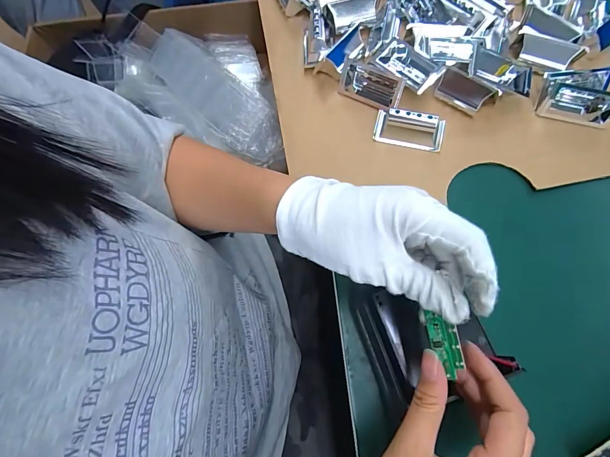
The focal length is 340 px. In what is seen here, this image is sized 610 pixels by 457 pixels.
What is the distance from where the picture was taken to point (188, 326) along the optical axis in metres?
0.25

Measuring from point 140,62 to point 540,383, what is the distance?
2.923 ft

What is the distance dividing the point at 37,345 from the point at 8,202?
0.07 m

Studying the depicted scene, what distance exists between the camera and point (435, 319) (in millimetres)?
205

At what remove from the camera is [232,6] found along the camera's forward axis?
2.389 ft

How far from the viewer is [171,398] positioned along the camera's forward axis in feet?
0.76

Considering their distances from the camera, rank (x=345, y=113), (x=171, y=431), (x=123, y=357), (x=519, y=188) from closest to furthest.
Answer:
(x=123, y=357)
(x=171, y=431)
(x=519, y=188)
(x=345, y=113)

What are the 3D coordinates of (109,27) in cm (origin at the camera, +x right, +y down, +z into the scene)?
(-41.6, -43.3, 76.7)

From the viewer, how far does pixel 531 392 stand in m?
0.27

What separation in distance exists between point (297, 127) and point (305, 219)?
0.559 ft

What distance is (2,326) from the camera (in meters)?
0.17

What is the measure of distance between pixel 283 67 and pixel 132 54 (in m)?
0.56

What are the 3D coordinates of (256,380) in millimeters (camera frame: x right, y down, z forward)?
(-48, 154, 349)

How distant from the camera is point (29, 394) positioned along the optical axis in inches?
7.09

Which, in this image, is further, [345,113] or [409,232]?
[345,113]

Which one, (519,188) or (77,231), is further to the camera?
(519,188)

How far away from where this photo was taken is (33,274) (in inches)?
6.91

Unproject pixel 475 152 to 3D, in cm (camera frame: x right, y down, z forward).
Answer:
(16.5, -7.3, 31.9)

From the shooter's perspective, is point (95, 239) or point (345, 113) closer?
point (95, 239)

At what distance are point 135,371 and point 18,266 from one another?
8.6 cm

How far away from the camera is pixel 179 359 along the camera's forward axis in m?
0.24

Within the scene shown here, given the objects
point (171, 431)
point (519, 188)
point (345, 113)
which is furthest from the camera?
point (345, 113)

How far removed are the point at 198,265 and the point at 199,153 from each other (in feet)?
0.35
